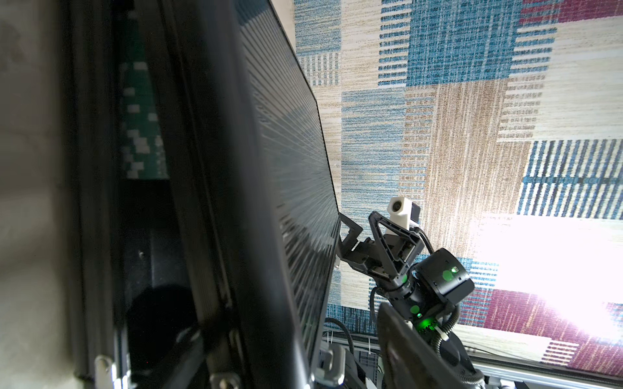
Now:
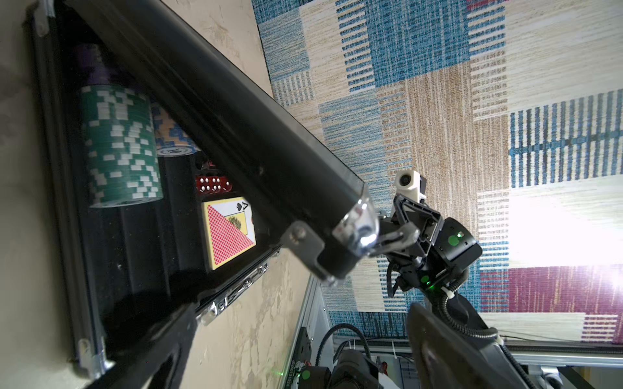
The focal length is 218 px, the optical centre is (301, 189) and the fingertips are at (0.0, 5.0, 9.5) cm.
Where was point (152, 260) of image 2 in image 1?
[176, 248]
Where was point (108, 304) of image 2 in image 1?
[127, 302]
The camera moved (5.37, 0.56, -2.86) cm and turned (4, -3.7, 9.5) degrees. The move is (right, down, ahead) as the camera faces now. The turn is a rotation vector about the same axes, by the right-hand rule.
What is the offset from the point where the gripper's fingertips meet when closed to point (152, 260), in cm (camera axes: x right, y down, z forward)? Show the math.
Match in image 1: (176, 248)
Lens distortion: small
Corrected for the turn = (176, 248) rotated by (-4, 3.7, -9.5) degrees = (204, 281)
Shift in x = 204 - 152 = 52 px
Pixels from centre = 204 - 301 = -97 px
Depth = (focal length * move right - pixels from centre * move ahead) / shift = (218 * 5.37 - (-97) * (-2.86)) / 52 = (1170.66 - 277.42) / 52 = 893.24 / 52 = 17.2 cm
Right of the camera ≈ -11.7 cm
Down from the camera ≈ 5.3 cm
Offset = (right, down, depth) - fingertips = (-11.7, 5.3, 17.2) - (0.0, 5.0, 9.5) = (-11.7, 0.3, 7.7) cm
If I closed now, would that point be between the fingertips? no
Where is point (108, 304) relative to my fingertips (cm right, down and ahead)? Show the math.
Match in image 1: (127, 302)
Lens distortion: small
Corrected for the turn = (127, 302) rotated by (-4, 3.7, -9.5) degrees = (164, 343)
Shift in x = 164 - 108 = 56 px
Pixels from centre = 164 - 301 = -137 px
Depth = (focal length * move right - pixels from centre * move ahead) / shift = (218 * 5.37 - (-137) * (-2.86)) / 56 = (1170.66 - 391.82) / 56 = 778.84 / 56 = 13.9 cm
Right of the camera ≈ -12.3 cm
Down from the camera ≈ 6.9 cm
Offset = (right, down, depth) - fingertips = (-12.3, 6.9, 13.9) - (0.0, 5.0, 9.5) = (-12.3, 1.9, 4.4) cm
If I closed now, would that point be between the fingertips? no
